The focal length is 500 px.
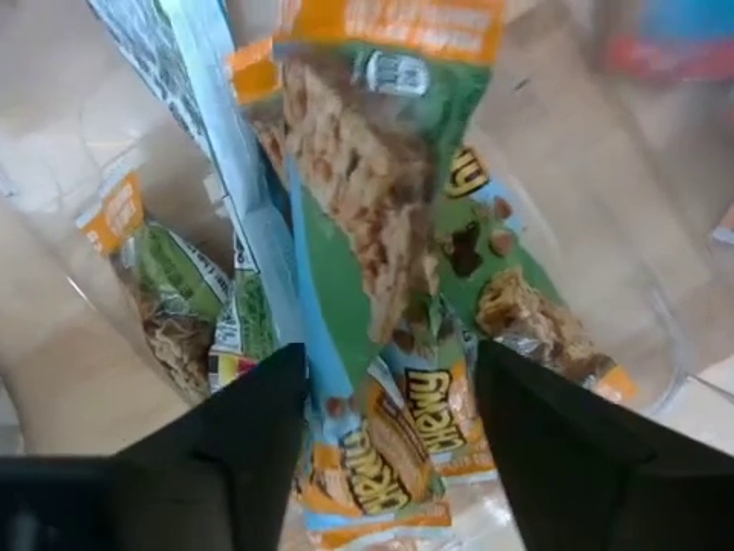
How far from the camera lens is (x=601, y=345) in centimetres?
16.8

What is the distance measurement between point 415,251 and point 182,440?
49 mm

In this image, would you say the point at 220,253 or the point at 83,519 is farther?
the point at 220,253

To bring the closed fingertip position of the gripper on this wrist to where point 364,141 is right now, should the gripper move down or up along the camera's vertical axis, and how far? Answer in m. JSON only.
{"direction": "up", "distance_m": 0.042}

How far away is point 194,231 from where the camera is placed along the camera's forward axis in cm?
15.0

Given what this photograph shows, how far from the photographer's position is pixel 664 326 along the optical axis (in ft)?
0.551

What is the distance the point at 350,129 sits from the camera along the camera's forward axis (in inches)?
3.24

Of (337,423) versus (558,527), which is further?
(337,423)

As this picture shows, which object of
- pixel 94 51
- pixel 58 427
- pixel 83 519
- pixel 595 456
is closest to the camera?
pixel 83 519

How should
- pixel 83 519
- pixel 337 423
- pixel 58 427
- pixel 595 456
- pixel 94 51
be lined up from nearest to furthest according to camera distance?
pixel 83 519, pixel 595 456, pixel 337 423, pixel 94 51, pixel 58 427

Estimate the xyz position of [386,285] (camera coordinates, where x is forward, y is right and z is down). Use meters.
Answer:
(0.090, 0.003, 0.002)

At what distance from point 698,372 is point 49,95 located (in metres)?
0.226

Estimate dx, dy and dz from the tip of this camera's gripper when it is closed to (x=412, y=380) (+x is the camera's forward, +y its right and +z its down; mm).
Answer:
(8, 4, 5)

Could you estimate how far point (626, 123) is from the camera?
15.3 cm

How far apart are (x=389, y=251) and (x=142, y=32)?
0.087m

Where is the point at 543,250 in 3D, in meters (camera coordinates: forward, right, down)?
(0.159, 0.056, -0.008)

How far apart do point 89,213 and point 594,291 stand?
0.161 meters

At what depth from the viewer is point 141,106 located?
14.2 cm

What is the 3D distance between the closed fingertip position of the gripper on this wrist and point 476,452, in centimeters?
4.2

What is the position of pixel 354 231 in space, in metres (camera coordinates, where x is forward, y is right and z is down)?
(0.088, -0.002, -0.008)

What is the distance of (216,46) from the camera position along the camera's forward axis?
0.115m

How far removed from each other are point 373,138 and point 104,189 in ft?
0.338

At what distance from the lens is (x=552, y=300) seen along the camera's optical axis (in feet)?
0.468

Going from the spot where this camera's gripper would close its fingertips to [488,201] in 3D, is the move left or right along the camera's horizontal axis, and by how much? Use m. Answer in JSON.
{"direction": "right", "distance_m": 0.026}

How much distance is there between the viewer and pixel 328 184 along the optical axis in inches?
3.41

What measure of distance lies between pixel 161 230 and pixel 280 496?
0.073m

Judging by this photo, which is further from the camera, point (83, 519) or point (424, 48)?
point (424, 48)
